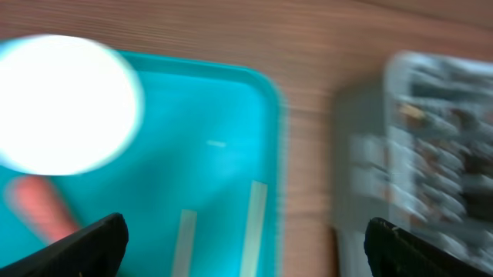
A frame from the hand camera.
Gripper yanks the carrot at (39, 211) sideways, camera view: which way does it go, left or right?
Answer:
right
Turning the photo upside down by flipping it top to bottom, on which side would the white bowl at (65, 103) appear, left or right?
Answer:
left
